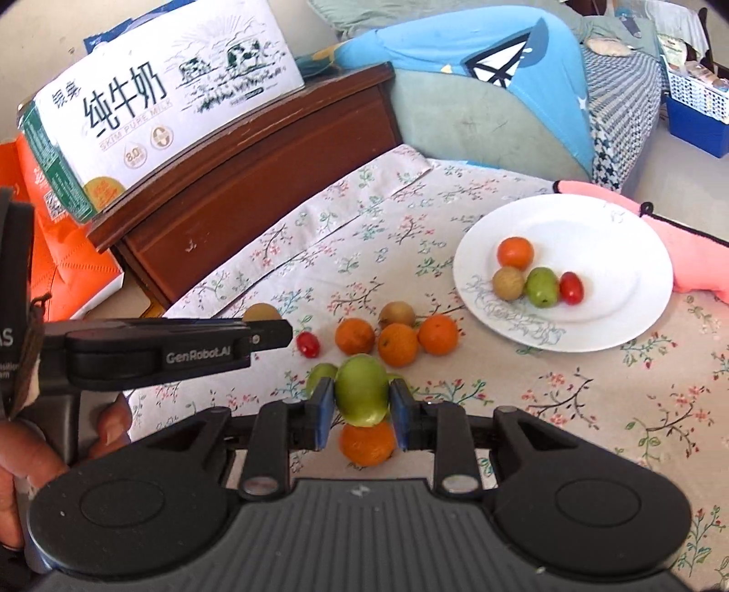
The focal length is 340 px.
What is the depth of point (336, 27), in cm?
60.0
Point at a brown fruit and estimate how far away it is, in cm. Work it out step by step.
Pixel: (397, 313)
Endpoints: (379, 315), (415, 313)
Size in the image = sqrt((415 - 379)^2 + (315 - 313)^2) = 36 px
Actual size ≈ 2.9 cm
Distance from the camera = focal length * actual size / size in the image = 340 * 2.9 / 36 = 27.4 cm
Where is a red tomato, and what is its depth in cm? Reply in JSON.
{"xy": [308, 343], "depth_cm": 29.2}
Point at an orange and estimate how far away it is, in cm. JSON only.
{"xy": [367, 443], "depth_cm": 19.6}
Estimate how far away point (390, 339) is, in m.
0.250
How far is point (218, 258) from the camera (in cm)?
41.9
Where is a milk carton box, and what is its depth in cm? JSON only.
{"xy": [151, 100], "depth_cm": 31.6}
